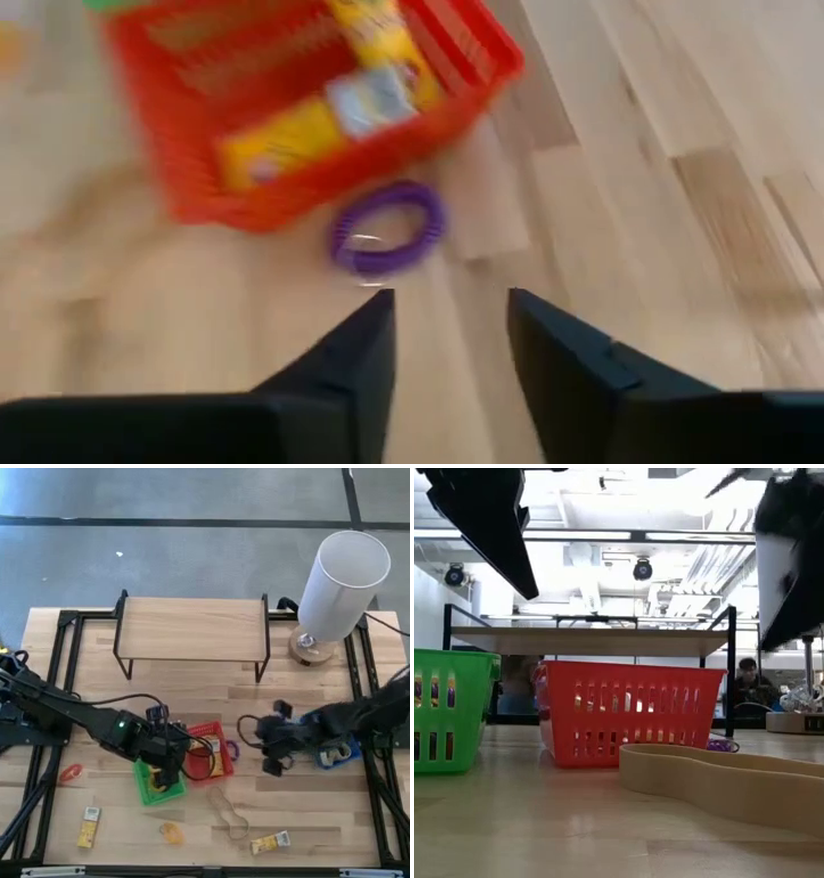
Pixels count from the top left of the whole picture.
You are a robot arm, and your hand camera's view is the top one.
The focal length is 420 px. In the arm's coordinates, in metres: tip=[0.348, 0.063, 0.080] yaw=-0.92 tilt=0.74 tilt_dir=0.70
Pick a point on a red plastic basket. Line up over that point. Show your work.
Red plastic basket: at (181, 154)
Going straight down, the gripper lands at: (452, 343)
Offset right in the picture: about -0.113 m
Offset up in the picture: about 0.072 m
Picture right, in the arm's axes = (cos(yaw), sin(yaw)) = (cos(-0.92), sin(-0.92)) = (0.606, -0.796)
Picture up, in the arm's axes = (-sin(yaw), cos(yaw)) = (0.796, 0.606)
Move = offset right * picture right + offset up * picture up = -0.113 * (0.606, -0.796) + 0.072 * (0.796, 0.606) = (-0.011, 0.134) m
New position = tip + move = (0.348, 0.063) + (-0.011, 0.134) = (0.337, 0.197) m
Length of the move = sqrt((-0.011)^2 + 0.134^2) = 0.134 m
Already lined up (within 0.02 m)? 0.134 >= 0.02, so no
